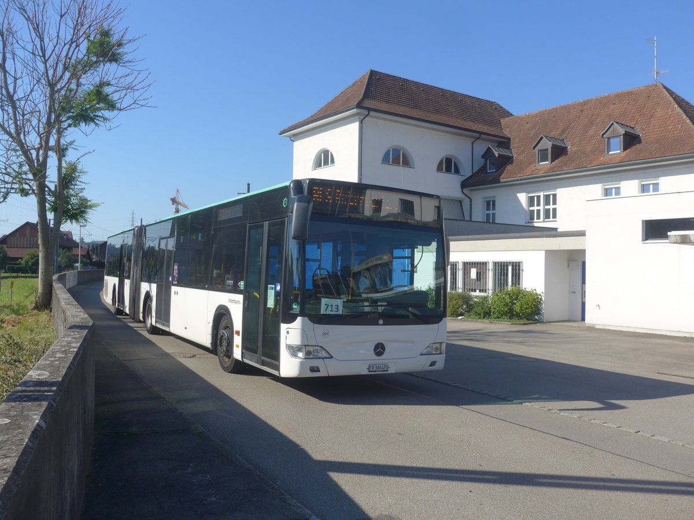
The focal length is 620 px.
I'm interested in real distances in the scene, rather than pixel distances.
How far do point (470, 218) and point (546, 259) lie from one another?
58.0 ft

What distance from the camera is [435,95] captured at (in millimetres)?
42281

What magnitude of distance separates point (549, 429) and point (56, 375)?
557 cm

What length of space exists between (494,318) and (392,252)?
51.3 feet

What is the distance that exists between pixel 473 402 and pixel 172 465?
15.5 feet

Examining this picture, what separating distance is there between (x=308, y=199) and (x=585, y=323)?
16.2 m

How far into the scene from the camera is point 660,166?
99.0ft

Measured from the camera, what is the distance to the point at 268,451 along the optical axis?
20.1 feet

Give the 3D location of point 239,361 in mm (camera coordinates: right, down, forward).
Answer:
(-1763, 1668, 10164)

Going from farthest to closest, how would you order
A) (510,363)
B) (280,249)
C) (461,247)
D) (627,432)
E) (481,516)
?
(461,247)
(510,363)
(280,249)
(627,432)
(481,516)

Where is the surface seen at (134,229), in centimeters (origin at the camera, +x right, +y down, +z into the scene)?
(-682, -99, 1984)

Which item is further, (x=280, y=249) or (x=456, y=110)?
(x=456, y=110)

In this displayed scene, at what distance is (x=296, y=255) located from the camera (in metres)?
8.21

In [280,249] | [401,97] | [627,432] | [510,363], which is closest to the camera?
[627,432]

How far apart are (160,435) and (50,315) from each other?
14838mm

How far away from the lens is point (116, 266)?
74.7 ft

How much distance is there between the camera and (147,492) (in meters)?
4.98

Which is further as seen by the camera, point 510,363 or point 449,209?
point 449,209

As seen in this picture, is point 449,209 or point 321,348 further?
point 449,209

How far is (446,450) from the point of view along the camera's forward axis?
6301 millimetres

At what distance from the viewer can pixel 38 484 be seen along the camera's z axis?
287cm

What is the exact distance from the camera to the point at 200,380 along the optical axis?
32.5 feet

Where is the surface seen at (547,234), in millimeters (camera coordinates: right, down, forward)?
(7355, -945, 22703)
